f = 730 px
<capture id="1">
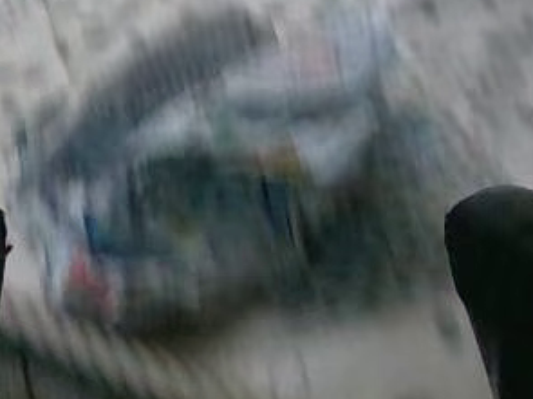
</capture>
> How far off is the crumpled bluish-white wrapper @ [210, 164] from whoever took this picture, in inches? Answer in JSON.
{"estimate_in": 5.6}
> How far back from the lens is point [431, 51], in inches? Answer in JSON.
{"estimate_in": 9.1}
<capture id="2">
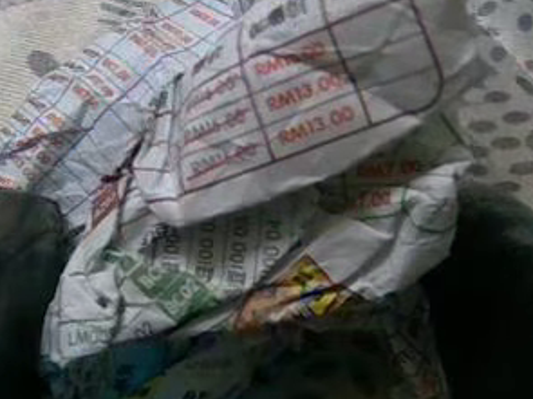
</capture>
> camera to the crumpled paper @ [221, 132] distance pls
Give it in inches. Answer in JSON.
{"estimate_in": 2.7}
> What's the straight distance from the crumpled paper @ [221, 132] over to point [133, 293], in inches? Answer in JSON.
{"estimate_in": 0.7}
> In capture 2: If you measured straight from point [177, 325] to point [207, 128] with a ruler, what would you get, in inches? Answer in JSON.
{"estimate_in": 0.8}
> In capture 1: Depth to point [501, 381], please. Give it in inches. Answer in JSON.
{"estimate_in": 3.8}
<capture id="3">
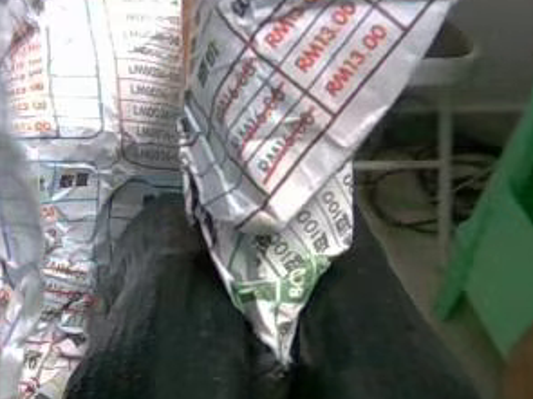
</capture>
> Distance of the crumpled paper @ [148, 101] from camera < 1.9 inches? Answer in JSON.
{"estimate": false}
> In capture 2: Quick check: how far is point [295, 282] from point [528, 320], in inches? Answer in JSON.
{"estimate_in": 0.9}
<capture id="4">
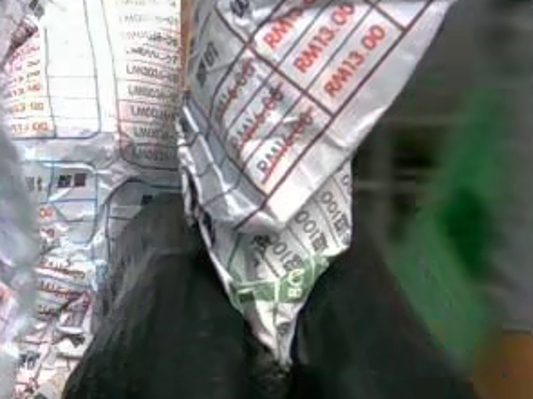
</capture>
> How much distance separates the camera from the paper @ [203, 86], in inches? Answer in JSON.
{"estimate_in": 2.6}
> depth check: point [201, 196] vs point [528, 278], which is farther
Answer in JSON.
{"estimate": "point [528, 278]"}
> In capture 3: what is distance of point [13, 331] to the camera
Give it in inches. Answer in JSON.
{"estimate_in": 3.7}
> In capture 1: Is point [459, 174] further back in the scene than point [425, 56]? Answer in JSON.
{"estimate": false}
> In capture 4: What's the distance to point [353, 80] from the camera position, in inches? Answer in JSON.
{"estimate_in": 2.5}
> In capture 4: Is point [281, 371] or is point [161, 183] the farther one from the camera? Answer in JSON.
{"estimate": "point [161, 183]"}
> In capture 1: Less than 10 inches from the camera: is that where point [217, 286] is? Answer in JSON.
{"estimate": true}
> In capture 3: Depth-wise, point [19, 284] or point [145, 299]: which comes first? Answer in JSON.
{"estimate": "point [145, 299]"}
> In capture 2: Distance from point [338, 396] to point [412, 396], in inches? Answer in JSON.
{"estimate_in": 0.4}
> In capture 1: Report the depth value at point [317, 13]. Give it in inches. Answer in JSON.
{"estimate_in": 9.6}
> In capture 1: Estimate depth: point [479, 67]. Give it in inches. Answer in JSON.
{"estimate_in": 8.8}
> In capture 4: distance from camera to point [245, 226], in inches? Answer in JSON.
{"estimate_in": 2.5}
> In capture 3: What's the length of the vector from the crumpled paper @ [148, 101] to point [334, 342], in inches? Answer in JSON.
{"estimate_in": 2.0}
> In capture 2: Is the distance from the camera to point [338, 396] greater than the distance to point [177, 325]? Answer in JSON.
{"estimate": true}
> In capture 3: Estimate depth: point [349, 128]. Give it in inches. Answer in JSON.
{"estimate_in": 2.5}
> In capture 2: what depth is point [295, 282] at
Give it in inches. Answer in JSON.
{"estimate_in": 2.9}
